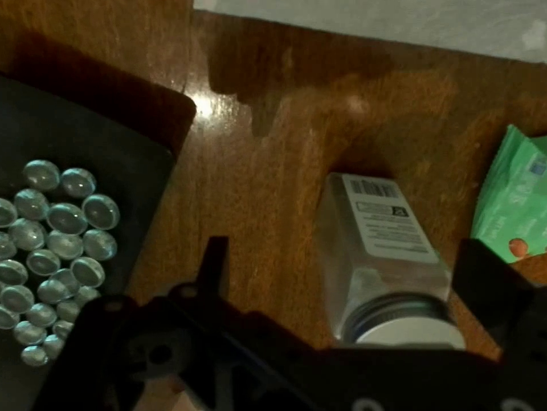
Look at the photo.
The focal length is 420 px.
(1) i need the depth for the small bottle at [383, 228]
Solution: 17.1 cm
(2) Give me the direct distance from the point at [428, 172] to the small bottle at [383, 228].
Solution: 7.5 cm
(3) I'd like the distance from the camera to the point at [545, 105].
Solution: 21.1 cm
(4) Which of these two is further from the camera: the point at [428, 172], the point at [4, 98]?
Solution: The point at [428, 172]
(5) I want to know how far the point at [49, 75] is from the camera.
Solution: 20.1 cm
(6) What's the range from the camera to the point at [128, 226]?
Solution: 21.8 cm
